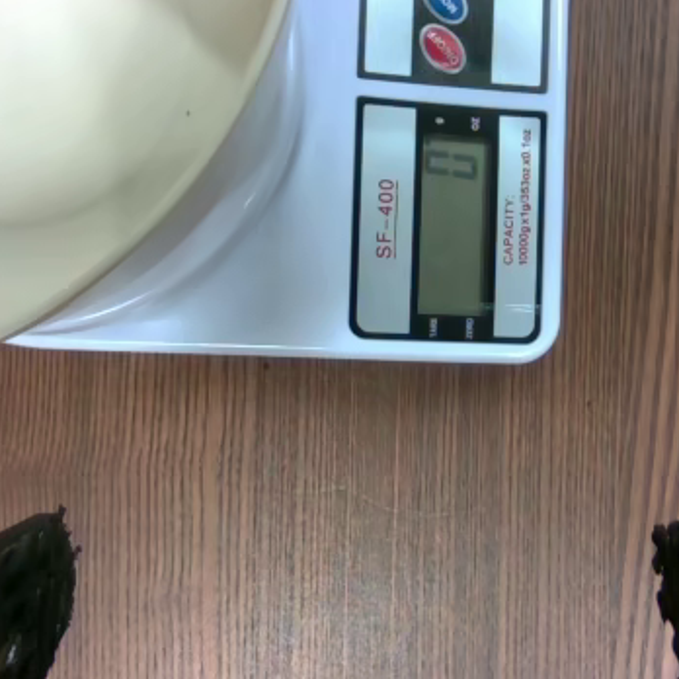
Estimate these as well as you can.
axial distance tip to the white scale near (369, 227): 4.0 inches
